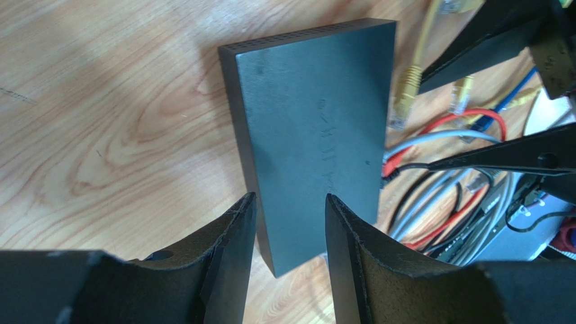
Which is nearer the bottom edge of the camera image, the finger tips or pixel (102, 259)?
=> pixel (102, 259)
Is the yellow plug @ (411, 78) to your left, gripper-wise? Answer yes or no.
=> no
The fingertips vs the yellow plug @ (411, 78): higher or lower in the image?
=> lower
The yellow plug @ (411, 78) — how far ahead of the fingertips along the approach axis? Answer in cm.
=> 10.2 centimeters
